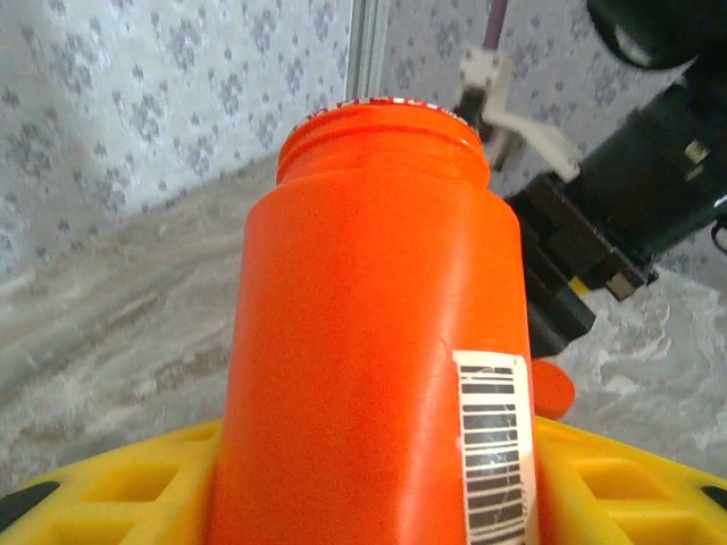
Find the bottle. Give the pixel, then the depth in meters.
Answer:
(375, 318), 0.058 meters

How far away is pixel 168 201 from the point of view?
21.38 inches

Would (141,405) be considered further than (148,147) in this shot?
No

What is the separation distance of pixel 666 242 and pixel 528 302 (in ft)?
0.213

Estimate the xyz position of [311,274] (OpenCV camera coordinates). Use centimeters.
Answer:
(-0.8, 0.0, 6.1)

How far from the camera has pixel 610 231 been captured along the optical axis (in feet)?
0.625

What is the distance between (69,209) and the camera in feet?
1.482

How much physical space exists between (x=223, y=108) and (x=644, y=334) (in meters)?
0.545

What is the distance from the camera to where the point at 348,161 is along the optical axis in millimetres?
70

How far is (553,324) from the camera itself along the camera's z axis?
7.28 inches

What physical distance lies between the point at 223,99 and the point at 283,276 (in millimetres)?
554

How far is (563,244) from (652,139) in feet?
0.179

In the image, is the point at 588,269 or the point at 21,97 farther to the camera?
the point at 21,97

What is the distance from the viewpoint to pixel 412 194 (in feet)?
0.207

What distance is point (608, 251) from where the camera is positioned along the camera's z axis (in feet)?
0.576

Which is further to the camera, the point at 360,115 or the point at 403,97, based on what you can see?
the point at 403,97

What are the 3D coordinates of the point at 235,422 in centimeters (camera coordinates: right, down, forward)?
(-1.9, 2.1, 6.3)

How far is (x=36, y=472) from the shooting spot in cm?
28.8
